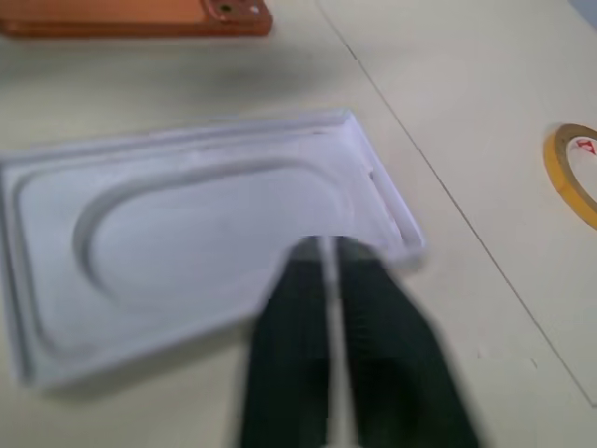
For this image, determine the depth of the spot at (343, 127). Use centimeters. 24.1 centimeters
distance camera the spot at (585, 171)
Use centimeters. 31.6 centimeters
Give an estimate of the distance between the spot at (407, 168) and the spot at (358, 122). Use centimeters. 4.4 centimeters
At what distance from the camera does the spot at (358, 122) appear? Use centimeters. 24.2 centimeters
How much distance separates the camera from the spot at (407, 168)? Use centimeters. 24.1 centimeters
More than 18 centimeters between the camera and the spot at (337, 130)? yes
